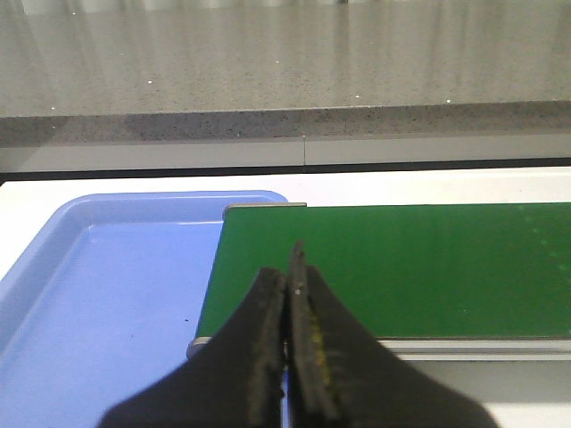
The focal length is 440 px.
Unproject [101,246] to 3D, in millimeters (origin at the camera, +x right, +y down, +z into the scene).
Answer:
(-201, 55, 481)

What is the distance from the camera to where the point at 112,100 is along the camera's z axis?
0.591 m

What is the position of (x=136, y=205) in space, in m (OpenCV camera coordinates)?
(-0.171, 0.011, 0.503)

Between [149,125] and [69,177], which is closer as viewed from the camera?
[149,125]

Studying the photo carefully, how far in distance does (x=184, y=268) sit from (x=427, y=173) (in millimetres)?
333

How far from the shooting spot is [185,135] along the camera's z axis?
571 millimetres

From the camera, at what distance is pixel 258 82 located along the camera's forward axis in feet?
2.053

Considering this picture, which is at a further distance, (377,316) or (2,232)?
(2,232)

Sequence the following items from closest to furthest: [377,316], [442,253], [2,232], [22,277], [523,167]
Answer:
[377,316] → [442,253] → [22,277] → [2,232] → [523,167]

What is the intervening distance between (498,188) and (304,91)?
0.273 m

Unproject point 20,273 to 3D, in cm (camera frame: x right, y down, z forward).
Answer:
(-24.5, 7.1, 41.1)

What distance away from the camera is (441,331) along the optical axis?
29.3 cm

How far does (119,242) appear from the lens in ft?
1.594

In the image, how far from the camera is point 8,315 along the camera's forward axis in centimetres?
38.6

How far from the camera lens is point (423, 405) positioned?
0.190 ft

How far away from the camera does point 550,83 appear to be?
0.569 meters

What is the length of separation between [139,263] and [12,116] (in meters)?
0.275

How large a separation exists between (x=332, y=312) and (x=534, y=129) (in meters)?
0.568

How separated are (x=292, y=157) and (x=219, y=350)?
52.4 cm

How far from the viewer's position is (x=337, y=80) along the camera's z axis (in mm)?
615

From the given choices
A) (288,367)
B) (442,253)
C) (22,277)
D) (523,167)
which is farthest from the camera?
(523,167)

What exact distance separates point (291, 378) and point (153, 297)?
1.187ft

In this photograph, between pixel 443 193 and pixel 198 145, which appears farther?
pixel 198 145
